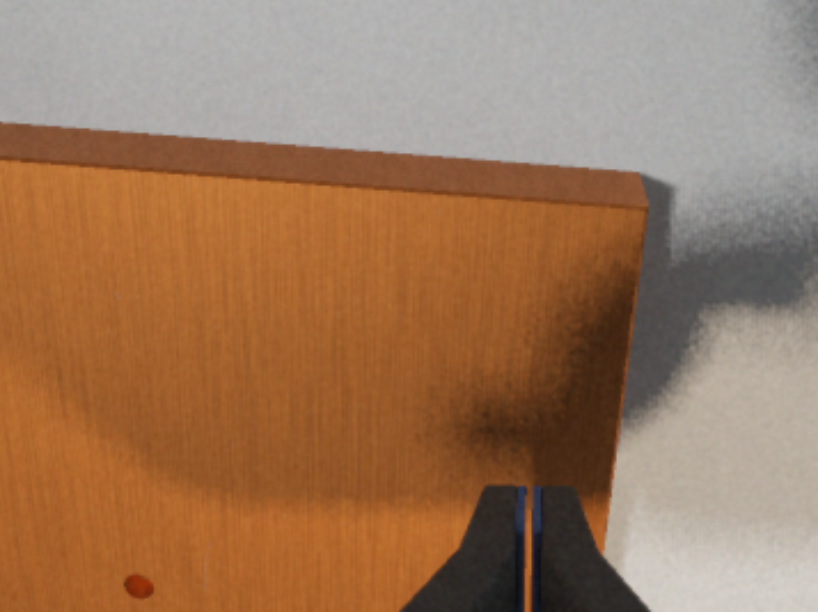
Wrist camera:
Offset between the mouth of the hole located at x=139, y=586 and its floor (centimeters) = 0.5
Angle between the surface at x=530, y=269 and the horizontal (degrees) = 0
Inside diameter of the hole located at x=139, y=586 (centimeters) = 0.5
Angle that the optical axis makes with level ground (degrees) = 68
